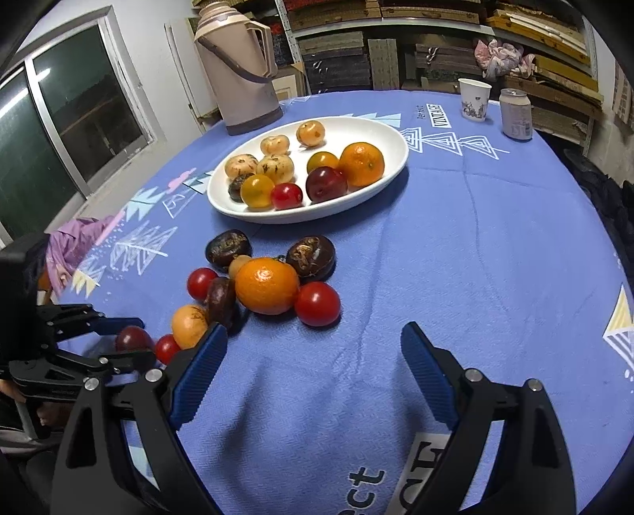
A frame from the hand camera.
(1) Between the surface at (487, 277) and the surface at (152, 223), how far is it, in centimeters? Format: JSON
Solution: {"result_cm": 45.5}
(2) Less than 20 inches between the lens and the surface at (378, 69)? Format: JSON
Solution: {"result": false}
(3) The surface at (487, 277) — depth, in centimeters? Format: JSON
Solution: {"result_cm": 15.6}
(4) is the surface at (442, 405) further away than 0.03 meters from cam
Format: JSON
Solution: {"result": true}
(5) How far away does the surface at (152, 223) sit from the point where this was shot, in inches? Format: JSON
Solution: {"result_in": 13.5}
